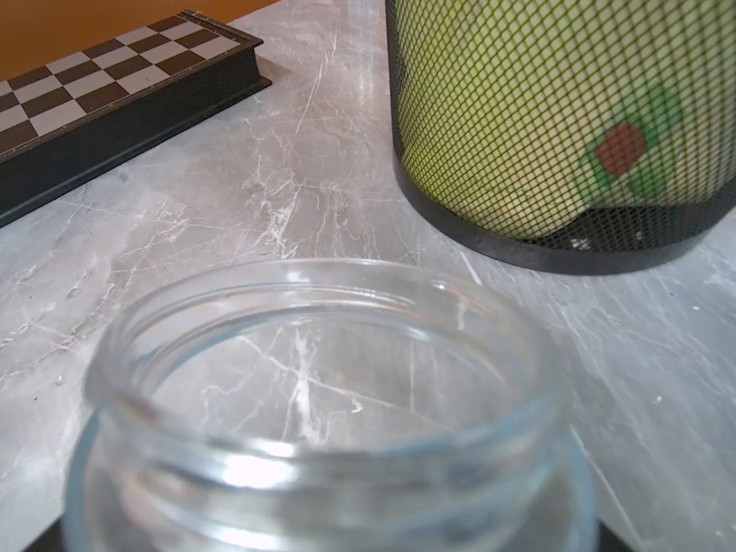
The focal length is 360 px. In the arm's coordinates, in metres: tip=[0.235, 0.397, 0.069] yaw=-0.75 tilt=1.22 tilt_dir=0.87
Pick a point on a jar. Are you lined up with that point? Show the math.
Jar: at (328, 428)
Spot straight below the gripper: (346, 503)
Offset right in the picture ≈ -0.008 m
Offset up in the picture ≈ 0.026 m
Picture right, in the arm's axes = (cos(yaw), sin(yaw)) = (cos(-0.75), sin(-0.75)) = (0.732, -0.682)
Picture up, in the arm's axes = (-sin(yaw), cos(yaw)) = (0.682, 0.732)
Move = offset right × picture right + offset up × picture up = -0.008 × (0.732, -0.682) + 0.026 × (0.682, 0.732) = (0.012, 0.024) m
Target = tip + move = (0.235, 0.397) + (0.012, 0.024) = (0.247, 0.421) m
Distance to move = √(0.012² + 0.024²) = 0.027 m
Lined up (within 0.02 m)? 0.027 ≥ 0.02, so no
